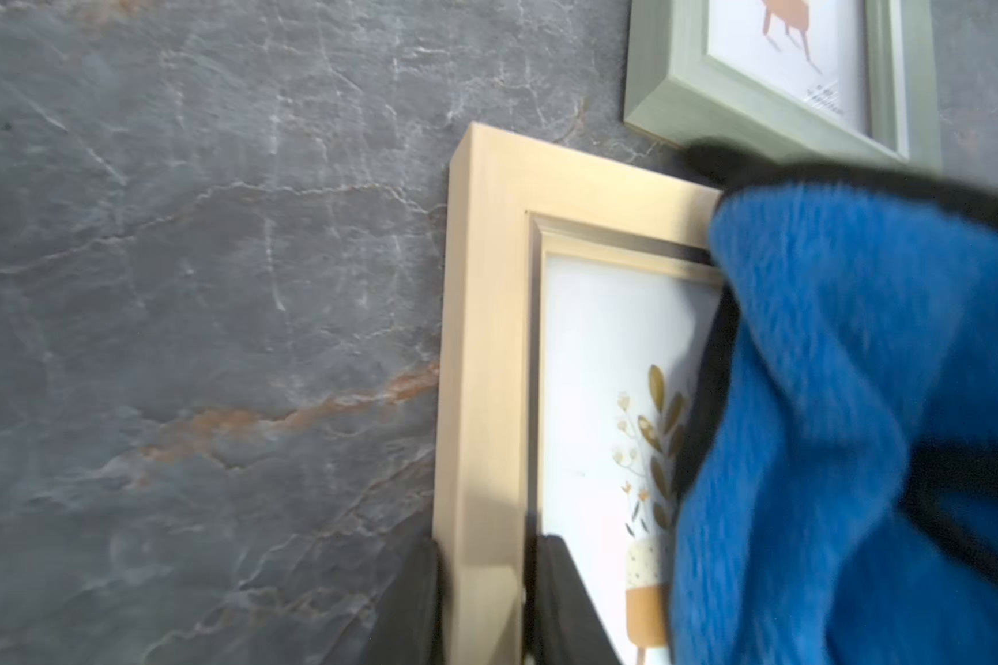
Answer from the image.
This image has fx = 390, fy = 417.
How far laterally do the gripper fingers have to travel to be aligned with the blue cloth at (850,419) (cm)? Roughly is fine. right 8cm
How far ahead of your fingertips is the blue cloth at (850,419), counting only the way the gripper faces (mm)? 7mm
